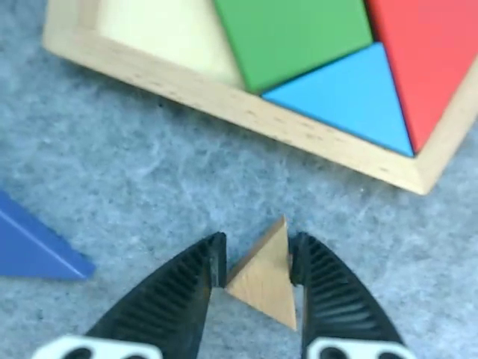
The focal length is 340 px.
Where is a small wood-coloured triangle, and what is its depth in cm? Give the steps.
Pixel: (268, 288)
Edge pixels: (228, 279), (288, 273)
Size in pixels = sqrt((288 - 228)**2 + (279 - 273)**2) = 60 px
Actual size ~ 2.1 cm
Depth = focal length * actual size / size in pixels = 340 * 2.1 / 60 = 11.9 cm
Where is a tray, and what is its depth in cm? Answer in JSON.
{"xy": [223, 90], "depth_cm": 9.4}
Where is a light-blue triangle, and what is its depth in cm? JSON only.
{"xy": [348, 93], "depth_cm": 9.2}
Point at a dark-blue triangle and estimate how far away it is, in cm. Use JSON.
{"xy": [29, 250], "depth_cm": 11.5}
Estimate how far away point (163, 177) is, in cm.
11.3
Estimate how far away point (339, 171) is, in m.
0.111
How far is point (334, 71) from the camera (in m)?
0.090
